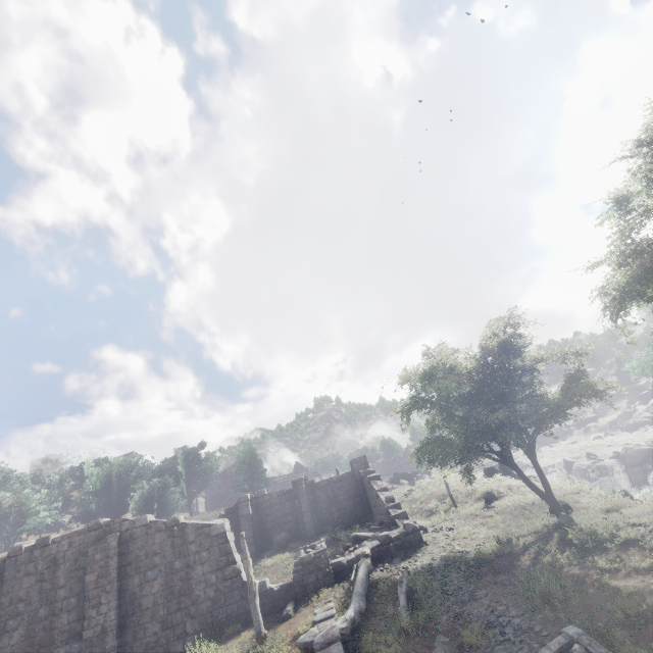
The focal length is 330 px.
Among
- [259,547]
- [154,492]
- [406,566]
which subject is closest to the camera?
[406,566]

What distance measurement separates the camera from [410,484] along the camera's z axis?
4047 centimetres

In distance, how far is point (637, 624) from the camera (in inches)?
290

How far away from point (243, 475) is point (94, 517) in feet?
92.8

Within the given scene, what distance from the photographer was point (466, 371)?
1519 cm

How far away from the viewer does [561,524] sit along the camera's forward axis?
1236cm

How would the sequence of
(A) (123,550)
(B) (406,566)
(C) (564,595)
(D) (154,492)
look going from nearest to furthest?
(C) (564,595)
(B) (406,566)
(A) (123,550)
(D) (154,492)

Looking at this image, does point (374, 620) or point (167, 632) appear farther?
point (167, 632)

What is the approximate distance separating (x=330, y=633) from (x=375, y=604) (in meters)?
3.10

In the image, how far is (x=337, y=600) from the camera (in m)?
13.4

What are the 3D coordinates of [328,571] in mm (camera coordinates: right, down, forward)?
(71, 11315, 15055)

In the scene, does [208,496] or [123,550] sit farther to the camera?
[208,496]

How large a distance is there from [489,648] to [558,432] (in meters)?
89.2

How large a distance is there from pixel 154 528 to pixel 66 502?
89.2 meters

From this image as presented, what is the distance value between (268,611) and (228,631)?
1790 millimetres

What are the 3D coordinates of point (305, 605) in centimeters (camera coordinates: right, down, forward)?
(-88, 1178, 1378)

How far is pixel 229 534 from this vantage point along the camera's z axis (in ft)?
53.4

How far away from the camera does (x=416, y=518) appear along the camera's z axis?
78.4ft

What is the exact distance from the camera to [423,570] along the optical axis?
13.4 m

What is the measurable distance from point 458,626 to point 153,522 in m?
14.0

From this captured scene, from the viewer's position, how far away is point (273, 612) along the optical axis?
14.5 m

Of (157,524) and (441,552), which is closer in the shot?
(441,552)

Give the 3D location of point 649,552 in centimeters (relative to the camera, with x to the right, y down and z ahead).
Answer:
(961, 673, 972)
